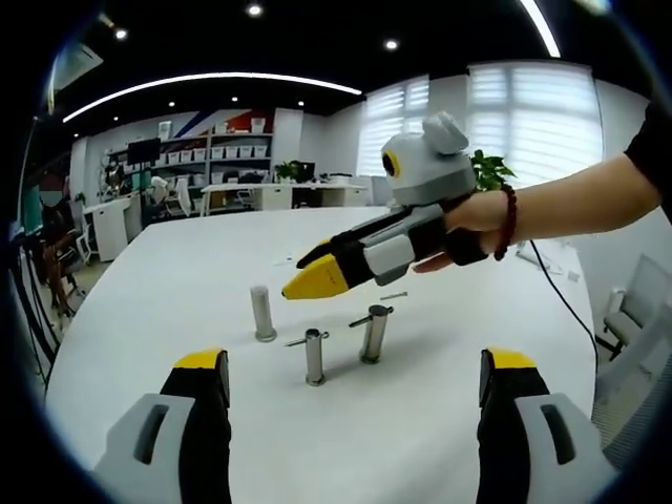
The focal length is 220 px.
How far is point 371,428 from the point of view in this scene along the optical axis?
0.14 meters

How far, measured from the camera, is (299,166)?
348.3cm

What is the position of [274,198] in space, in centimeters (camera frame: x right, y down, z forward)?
(-99.8, -74.5, 279.7)

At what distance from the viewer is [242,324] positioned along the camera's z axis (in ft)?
0.83

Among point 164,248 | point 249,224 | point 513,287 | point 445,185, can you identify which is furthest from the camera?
point 249,224

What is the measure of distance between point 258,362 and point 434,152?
25.7 centimetres

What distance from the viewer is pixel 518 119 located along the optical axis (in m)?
1.60

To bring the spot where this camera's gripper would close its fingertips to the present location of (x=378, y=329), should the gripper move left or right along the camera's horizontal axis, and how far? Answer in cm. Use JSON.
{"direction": "right", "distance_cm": 2.5}

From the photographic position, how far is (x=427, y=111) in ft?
8.79

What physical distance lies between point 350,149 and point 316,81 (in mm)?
1822

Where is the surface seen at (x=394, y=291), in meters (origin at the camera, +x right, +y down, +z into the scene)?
(0.077, 0.063, 0.375)

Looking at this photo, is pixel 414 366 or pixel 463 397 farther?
pixel 414 366

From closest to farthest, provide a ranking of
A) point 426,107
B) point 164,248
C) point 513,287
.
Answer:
point 513,287 < point 164,248 < point 426,107

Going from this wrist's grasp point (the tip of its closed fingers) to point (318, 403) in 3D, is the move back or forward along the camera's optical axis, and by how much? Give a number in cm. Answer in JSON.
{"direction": "forward", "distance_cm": 5.0}

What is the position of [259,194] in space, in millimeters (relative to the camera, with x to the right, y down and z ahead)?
(-1250, -838, 2862)

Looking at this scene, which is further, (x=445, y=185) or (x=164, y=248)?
(x=164, y=248)

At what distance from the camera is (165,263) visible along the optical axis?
378mm

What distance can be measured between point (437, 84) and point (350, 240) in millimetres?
3572

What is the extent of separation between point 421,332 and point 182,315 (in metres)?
0.34

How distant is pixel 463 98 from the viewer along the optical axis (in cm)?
211.8

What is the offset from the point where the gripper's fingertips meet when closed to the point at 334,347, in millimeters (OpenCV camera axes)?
(-21, 48, 125)

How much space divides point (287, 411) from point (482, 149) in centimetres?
291.3

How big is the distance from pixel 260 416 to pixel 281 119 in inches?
234.97

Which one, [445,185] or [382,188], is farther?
[382,188]

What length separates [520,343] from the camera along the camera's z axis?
23.6 centimetres

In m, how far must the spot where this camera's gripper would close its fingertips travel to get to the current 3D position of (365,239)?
0.09

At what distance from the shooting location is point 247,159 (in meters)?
4.50
